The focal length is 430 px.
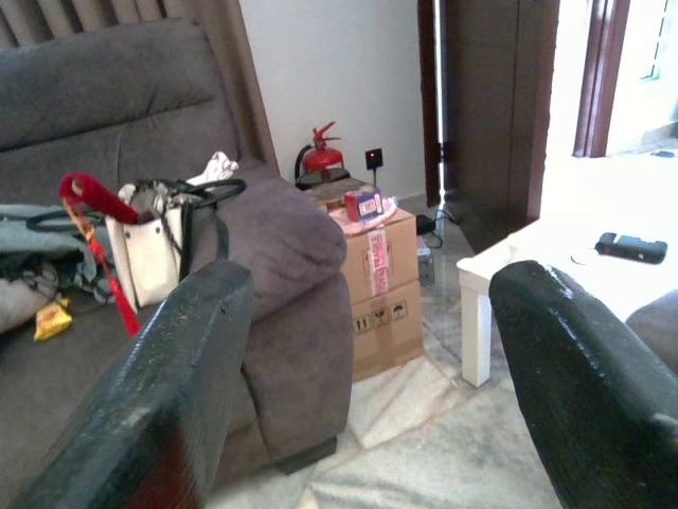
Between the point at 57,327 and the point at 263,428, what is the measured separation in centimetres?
40.9

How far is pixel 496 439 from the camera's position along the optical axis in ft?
3.067

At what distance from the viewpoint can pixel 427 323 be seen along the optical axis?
1300 millimetres

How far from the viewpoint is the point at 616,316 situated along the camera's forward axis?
7.2 cm

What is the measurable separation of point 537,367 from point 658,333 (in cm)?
43.5

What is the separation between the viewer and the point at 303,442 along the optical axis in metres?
0.883

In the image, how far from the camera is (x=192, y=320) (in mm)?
70

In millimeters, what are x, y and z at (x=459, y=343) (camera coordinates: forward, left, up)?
(1210, -335, -253)

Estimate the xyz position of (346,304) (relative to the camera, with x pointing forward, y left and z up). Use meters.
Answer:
(0.808, -0.012, -0.097)

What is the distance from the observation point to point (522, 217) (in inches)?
43.78

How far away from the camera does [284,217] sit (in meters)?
0.739

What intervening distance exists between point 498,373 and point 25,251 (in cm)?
106.5

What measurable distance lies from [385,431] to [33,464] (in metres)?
0.677

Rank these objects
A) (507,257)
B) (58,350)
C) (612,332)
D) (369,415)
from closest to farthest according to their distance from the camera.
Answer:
(612,332) → (58,350) → (507,257) → (369,415)

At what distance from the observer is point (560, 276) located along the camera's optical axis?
87 millimetres

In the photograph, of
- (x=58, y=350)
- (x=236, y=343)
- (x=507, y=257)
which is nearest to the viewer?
(x=236, y=343)

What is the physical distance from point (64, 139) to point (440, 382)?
1.086 metres

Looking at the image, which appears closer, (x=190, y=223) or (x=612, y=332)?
(x=612, y=332)

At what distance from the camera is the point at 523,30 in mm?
981

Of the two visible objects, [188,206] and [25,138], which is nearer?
[188,206]

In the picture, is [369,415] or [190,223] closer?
[190,223]

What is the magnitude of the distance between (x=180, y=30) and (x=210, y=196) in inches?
18.87

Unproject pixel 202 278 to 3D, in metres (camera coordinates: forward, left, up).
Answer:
(0.085, 0.027, -0.005)
